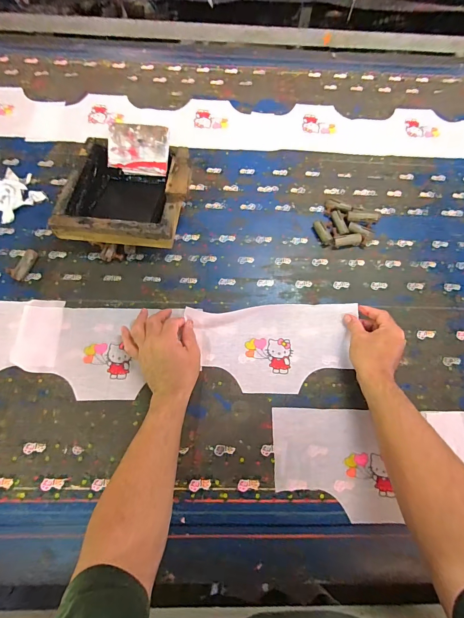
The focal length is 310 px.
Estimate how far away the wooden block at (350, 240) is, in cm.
63.8
